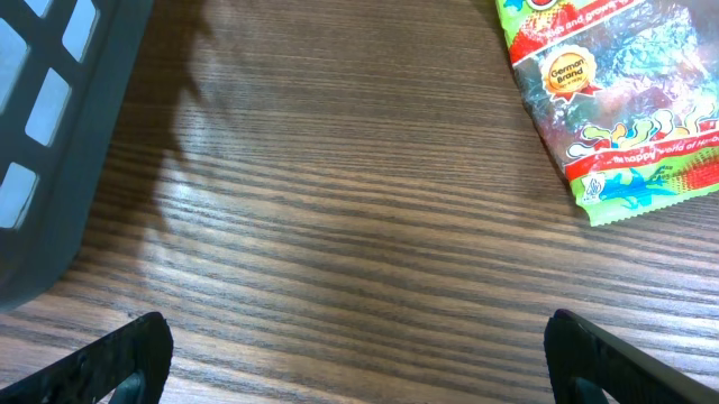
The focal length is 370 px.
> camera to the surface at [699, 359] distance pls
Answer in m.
0.163
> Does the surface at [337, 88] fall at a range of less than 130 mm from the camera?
No
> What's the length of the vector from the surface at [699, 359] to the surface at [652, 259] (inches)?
1.8
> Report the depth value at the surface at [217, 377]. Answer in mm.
155
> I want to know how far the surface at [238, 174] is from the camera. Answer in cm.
18.1
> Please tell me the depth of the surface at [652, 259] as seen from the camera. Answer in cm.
17.5
